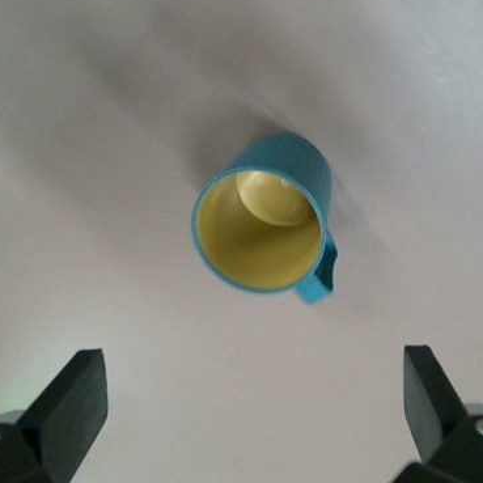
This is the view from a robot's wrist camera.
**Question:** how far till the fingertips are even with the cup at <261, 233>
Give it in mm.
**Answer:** 197

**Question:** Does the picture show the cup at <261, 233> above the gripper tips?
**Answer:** yes

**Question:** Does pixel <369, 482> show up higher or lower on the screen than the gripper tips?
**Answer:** lower

